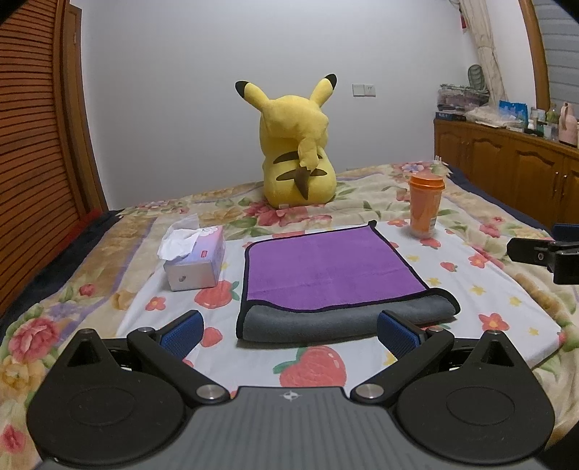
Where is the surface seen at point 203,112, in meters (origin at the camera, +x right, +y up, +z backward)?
(-0.573, 0.899, -1.517)

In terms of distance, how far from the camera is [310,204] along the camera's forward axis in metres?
0.817

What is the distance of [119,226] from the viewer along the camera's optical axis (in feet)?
2.475

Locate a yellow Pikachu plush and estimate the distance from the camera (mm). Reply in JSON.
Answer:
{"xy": [297, 152], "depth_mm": 767}

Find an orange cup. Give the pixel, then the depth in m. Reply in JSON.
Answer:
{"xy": [425, 204], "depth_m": 0.510}

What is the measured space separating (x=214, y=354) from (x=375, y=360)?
201 millimetres

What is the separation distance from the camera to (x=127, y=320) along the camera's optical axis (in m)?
0.377

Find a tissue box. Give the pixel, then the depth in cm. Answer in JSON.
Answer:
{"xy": [195, 260], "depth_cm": 43.6}

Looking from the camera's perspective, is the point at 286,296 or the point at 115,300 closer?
the point at 286,296

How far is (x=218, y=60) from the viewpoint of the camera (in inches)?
53.70

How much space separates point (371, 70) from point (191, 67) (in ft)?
3.977

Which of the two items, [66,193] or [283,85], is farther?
[283,85]

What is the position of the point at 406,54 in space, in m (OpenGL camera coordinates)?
(0.833, 1.436, -1.446)

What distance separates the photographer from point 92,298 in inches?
17.41

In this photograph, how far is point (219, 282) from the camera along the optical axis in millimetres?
471

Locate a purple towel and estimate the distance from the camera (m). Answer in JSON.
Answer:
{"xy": [326, 268], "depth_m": 0.475}

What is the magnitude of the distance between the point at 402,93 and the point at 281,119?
4.778 feet

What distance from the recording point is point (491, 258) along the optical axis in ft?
1.492

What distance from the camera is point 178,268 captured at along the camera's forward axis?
43.6 centimetres

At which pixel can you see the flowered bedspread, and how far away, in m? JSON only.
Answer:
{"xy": [489, 289], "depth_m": 0.364}

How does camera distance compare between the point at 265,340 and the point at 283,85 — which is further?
the point at 283,85

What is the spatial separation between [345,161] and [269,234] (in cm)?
135.0
